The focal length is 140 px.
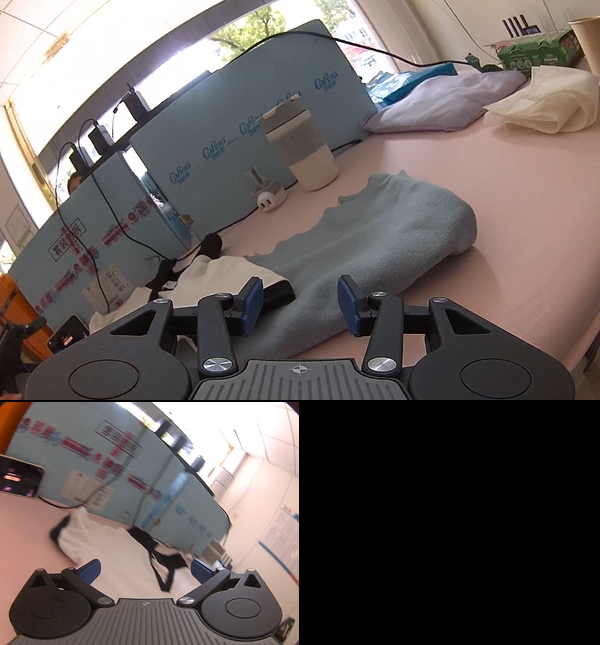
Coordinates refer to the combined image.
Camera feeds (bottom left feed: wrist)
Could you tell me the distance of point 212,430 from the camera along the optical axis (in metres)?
2.079

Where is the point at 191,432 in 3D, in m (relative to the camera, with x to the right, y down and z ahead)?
(0.879, -1.789, 2.102)

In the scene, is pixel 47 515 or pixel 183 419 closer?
pixel 47 515

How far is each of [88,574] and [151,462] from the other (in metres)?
0.346

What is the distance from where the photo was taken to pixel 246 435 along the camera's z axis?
1537 mm

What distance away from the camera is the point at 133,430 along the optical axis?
0.283 m

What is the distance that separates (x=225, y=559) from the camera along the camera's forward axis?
1.778 m

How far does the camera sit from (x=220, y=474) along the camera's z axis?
1.808 m

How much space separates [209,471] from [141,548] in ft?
9.110

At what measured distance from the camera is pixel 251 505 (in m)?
1.778

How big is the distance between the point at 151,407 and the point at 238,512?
2.882 meters

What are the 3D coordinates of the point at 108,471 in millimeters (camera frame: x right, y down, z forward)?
(-92, -138, 322)

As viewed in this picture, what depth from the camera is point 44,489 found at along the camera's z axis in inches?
10.08

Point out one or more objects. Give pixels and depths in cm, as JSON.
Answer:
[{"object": "pink table", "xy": [26, 529], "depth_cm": 16.7}]

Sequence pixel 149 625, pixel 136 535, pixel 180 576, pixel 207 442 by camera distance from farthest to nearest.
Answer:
pixel 207 442
pixel 136 535
pixel 180 576
pixel 149 625

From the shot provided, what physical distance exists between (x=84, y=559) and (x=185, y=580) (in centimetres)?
26.7

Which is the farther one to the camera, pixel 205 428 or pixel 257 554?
pixel 205 428

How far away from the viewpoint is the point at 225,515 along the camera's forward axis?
24.83 inches
